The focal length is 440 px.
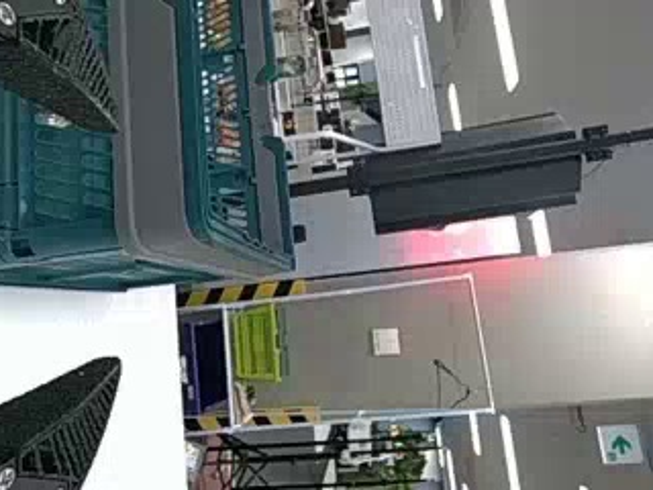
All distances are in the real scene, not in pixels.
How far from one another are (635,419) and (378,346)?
1800 millimetres

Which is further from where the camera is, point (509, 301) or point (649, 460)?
point (649, 460)

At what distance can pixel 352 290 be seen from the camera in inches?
80.73

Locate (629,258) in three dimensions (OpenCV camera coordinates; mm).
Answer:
(1406, 62, 2149)

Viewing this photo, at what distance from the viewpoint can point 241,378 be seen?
199.3 cm

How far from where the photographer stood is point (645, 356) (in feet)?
6.841

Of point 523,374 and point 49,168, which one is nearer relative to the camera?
point 49,168

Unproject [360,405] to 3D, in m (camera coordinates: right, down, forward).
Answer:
(0.160, 0.785, 2.186)

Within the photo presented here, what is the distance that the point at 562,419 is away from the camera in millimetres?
3222

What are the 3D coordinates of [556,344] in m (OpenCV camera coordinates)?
(1.068, 0.463, 2.139)

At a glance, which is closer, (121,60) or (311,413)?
(121,60)

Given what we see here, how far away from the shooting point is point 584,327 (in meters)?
2.132

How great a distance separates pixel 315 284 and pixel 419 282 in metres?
0.546

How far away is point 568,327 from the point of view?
2.142 metres

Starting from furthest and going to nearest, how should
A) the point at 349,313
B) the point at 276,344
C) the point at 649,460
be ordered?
the point at 649,460 → the point at 349,313 → the point at 276,344

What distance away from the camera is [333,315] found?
225.8 cm

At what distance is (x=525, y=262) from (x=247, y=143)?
1953mm

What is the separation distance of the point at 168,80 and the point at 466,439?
4359 mm

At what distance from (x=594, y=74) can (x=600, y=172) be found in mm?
636

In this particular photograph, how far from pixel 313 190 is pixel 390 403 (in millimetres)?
1187

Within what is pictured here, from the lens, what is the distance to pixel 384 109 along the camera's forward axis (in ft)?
5.416

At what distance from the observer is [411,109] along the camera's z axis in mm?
1636

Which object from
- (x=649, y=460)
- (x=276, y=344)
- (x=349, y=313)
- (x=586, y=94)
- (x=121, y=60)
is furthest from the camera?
(x=586, y=94)
